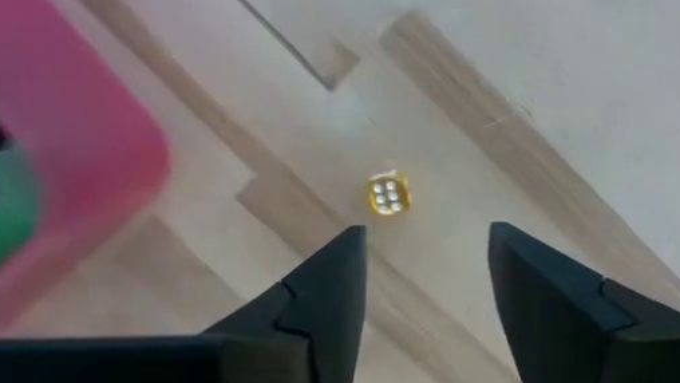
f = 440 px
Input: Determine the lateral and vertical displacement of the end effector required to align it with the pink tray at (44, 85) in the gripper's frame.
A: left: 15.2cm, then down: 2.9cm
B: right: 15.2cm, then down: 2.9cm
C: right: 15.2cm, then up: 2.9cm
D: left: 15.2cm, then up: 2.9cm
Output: D
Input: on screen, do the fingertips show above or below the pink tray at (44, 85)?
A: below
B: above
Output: A
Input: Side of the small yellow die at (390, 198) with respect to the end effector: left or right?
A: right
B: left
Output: B
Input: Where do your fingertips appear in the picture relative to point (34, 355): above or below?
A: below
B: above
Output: B
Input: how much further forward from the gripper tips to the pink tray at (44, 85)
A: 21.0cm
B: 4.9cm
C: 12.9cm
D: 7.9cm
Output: D
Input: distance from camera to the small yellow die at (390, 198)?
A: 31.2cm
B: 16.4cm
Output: B
